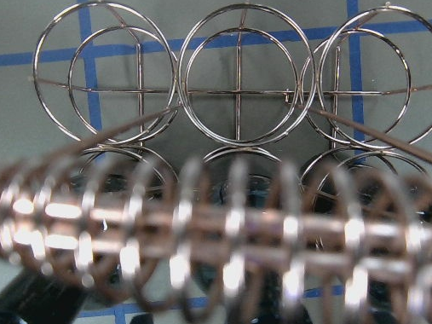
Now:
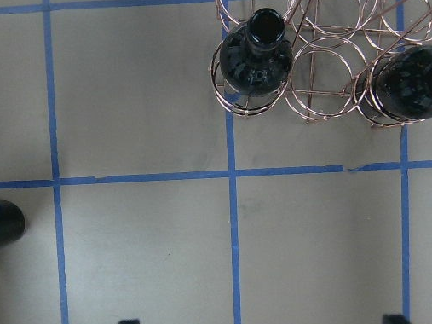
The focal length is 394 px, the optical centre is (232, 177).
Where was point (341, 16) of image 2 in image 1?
[278, 74]
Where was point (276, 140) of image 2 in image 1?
hidden
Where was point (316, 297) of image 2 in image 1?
out of view
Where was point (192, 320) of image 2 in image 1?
out of view
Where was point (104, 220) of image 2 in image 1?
out of view
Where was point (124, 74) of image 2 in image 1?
out of view
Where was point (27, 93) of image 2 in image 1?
out of view
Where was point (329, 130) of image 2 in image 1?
hidden
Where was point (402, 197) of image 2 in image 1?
out of view
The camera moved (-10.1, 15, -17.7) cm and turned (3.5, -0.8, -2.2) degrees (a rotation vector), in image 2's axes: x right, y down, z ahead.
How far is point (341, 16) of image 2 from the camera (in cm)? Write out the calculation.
Match in image 1: (278, 74)
Lens distortion: small
With the camera's turn undone = (278, 74) rotated by (-3.5, 0.8, 2.2) degrees = (286, 101)
Parallax in y = 101 - 16 = 85 px
Pixels from centre = 101 - 177 = -76 px
Depth = (focal length * move down - pixels from centre * move ahead) / parallax = (394 * 15 - (-76) * (-17.7)) / 85 = (5910 - 1345.2) / 85 = 4564.8 / 85 = 53.7 cm
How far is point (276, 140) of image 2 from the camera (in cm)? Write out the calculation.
Match in image 1: hidden, so can't triangulate
Estimated depth: about 54.4 cm
